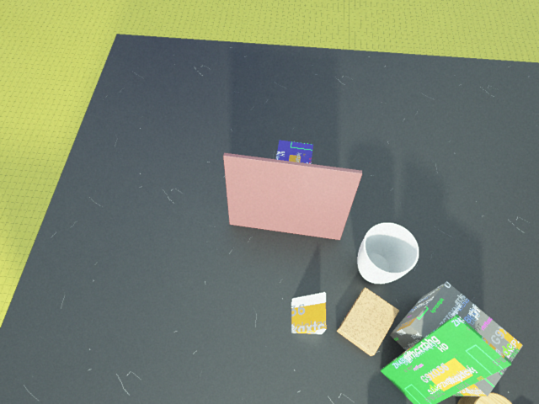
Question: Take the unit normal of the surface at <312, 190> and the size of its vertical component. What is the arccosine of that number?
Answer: 79 deg

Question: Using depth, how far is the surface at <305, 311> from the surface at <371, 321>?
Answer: 9.0 centimeters

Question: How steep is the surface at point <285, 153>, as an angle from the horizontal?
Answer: 0 deg

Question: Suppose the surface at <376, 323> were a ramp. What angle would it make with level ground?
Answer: 0 deg

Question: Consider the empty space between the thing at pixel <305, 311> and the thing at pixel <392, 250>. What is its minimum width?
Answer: 6.0 centimeters

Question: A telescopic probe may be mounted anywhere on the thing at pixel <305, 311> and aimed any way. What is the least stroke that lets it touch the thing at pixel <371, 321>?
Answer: 2.1 centimeters

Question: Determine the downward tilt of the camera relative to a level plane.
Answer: 63 deg

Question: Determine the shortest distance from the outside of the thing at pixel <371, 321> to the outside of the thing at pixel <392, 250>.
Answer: 1.1 centimeters

